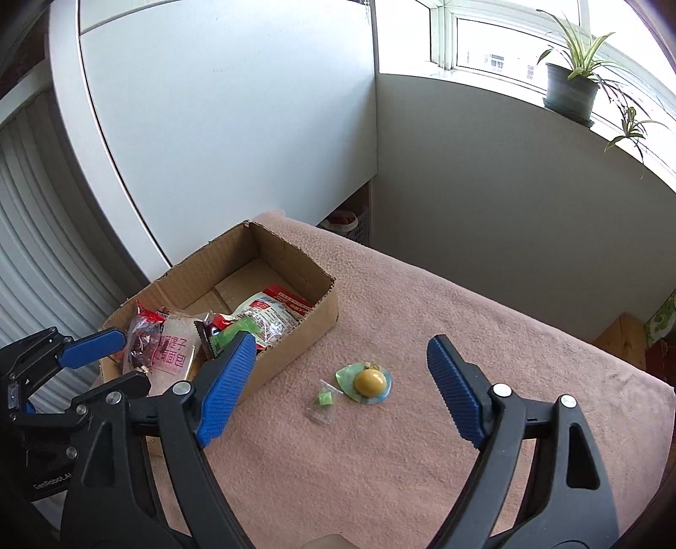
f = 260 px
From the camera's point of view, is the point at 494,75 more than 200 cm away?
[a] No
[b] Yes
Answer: a
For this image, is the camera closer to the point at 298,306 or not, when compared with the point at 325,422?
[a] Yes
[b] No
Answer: b
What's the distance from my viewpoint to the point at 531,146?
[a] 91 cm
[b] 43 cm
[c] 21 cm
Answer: b
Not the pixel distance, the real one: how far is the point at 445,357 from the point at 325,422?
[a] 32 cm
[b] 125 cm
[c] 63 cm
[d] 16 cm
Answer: d
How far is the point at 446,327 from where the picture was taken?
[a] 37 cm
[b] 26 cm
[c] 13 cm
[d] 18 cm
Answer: b
